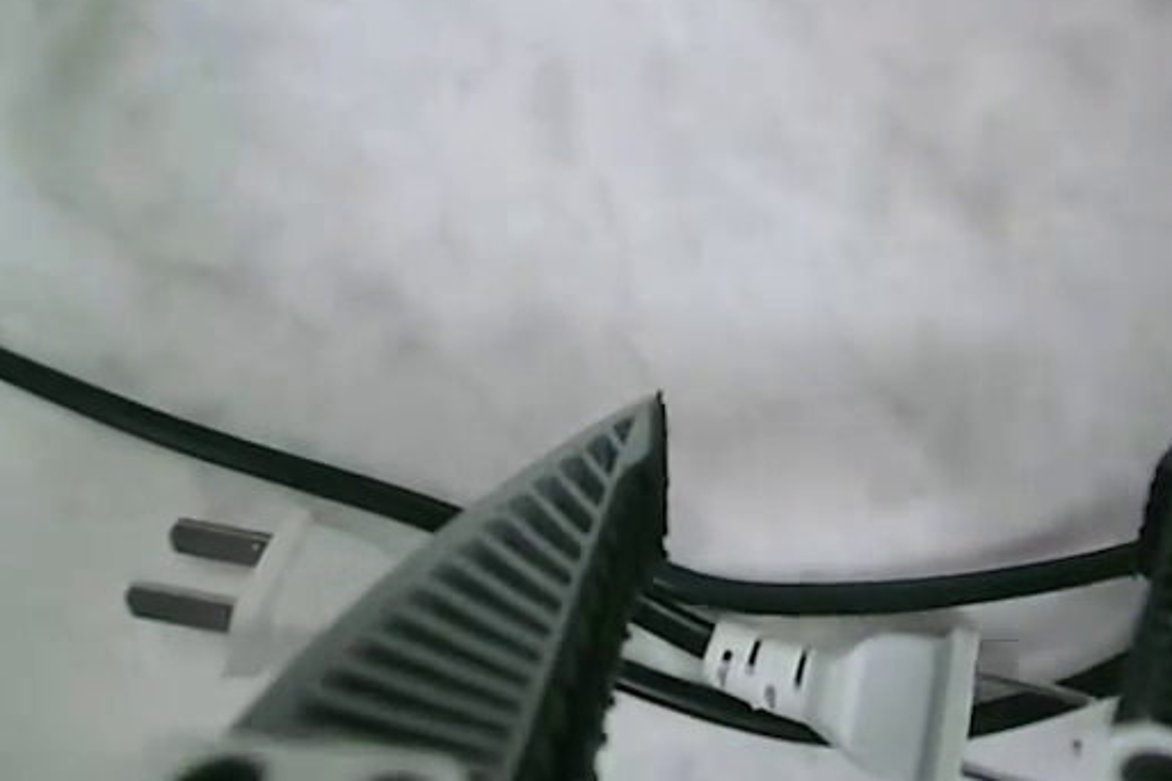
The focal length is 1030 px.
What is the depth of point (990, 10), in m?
0.13
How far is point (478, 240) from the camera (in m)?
0.15
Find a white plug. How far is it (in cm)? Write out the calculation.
Pixel: (892, 695)
Endpoints: (749, 702), (970, 709)
Apparent size = √((970 − 749)² + (709 − 702)²) = 221 px
Actual size ≈ 3.1 cm
Distance from the camera = focal length × actual size ÷ apparent size = 1030 × 3.1 ÷ 221 = 14.4 cm
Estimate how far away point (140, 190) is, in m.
0.15
